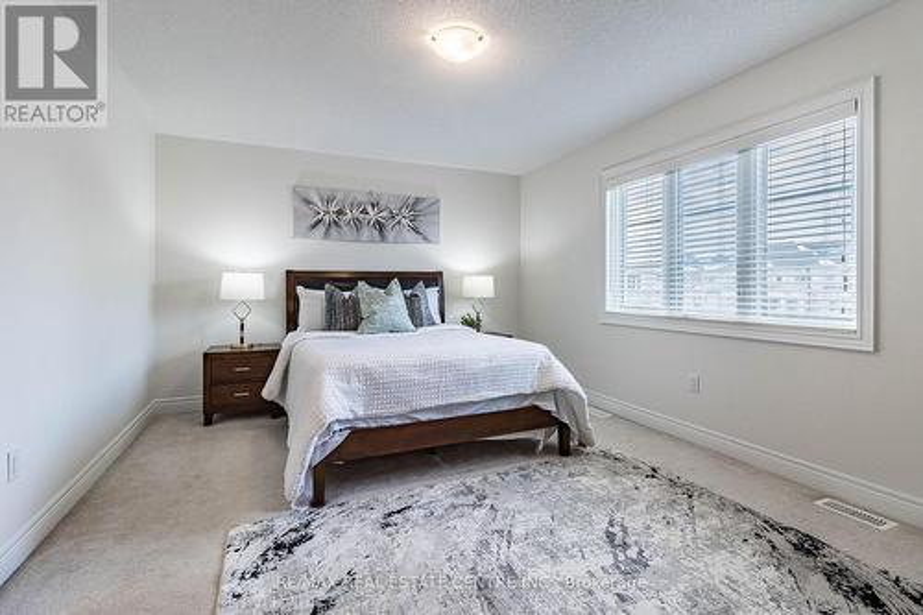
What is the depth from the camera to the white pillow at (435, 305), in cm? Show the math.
Opposite edges: (432, 286), (436, 325)
Real size parallel to the image plane ≈ 39.2 cm
Size in the image = √((436 − 432)² + (325 − 286)²) = 39 px
Focal length ≈ 460 px
Distance = focal length × real size ÷ size in the image = 460 × 39.2 ÷ 39 = 462.4 cm
